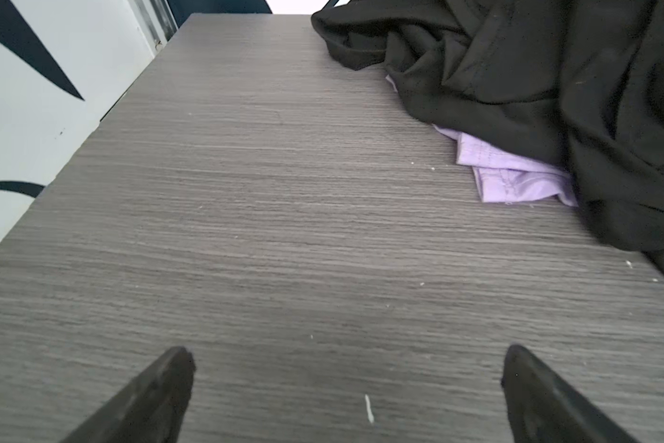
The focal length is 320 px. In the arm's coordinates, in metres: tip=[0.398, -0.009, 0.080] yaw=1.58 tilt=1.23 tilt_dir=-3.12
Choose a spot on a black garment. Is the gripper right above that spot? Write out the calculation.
Black garment: at (580, 36)
Spot straight below the gripper: (344, 417)
Gap right in the image ≈ 0.138 m
Gap up in the image ≈ 0.152 m
Image right, in the arm's axes = (cos(yaw), sin(yaw)) = (cos(1.58), sin(1.58)) = (-0.009, 1.000)
Image up, in the arm's axes = (-sin(yaw), cos(yaw)) = (-1.000, -0.009)
Move = gap right × image right + gap up × image up = 0.138 × (-0.009, 1.000) + 0.152 × (-1.000, -0.009) = (-0.153, 0.137) m
Target = tip + move = (0.398, -0.009) + (-0.153, 0.137) = (0.245, 0.128) m
Length of the move = √((-0.153)² + 0.137²) = 0.205 m
Lined up (within 0.02 m)? 0.205 ≥ 0.02, so no
